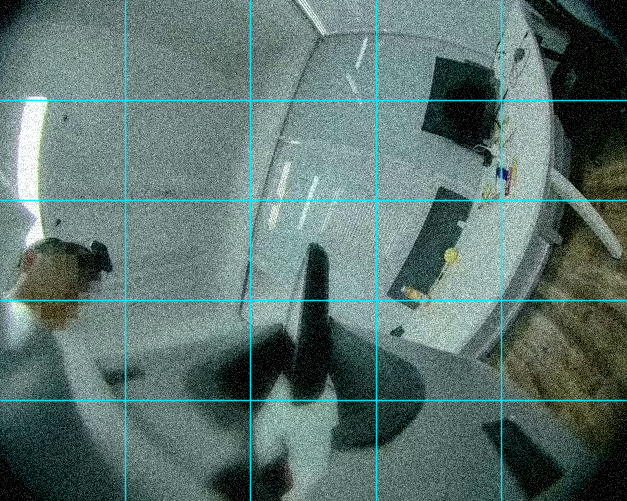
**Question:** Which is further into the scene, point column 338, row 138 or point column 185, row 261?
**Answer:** Point column 185, row 261.

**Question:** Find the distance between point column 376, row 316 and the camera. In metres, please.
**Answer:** 1.17 m.

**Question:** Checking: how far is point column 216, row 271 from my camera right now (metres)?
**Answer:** 2.14 m.

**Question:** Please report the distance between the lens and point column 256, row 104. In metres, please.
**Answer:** 1.39 m.

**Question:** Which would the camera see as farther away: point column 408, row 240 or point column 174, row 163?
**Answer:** Point column 174, row 163.

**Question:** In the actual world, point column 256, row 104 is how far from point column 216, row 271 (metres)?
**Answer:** 2.23 m.

